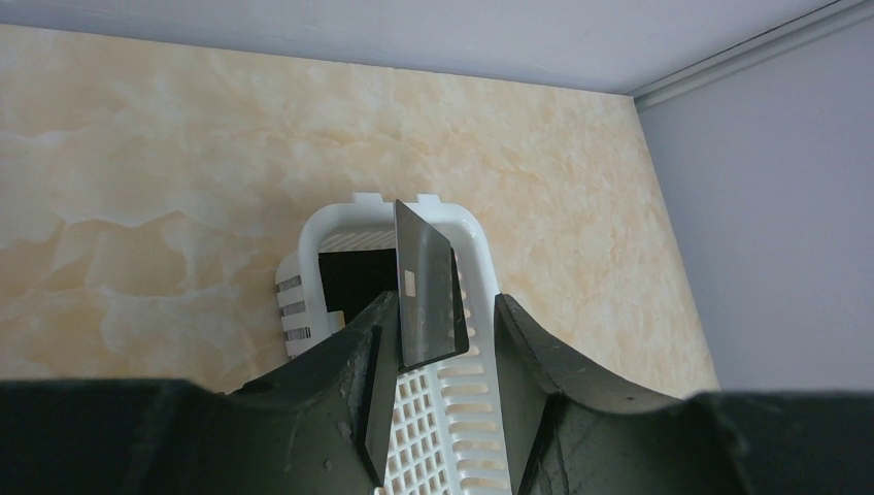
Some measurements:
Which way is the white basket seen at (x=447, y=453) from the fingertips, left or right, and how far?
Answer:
About 2 mm to the right, I think.
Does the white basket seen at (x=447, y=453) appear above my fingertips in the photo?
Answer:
No.
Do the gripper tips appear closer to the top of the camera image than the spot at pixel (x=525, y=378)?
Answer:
Yes.
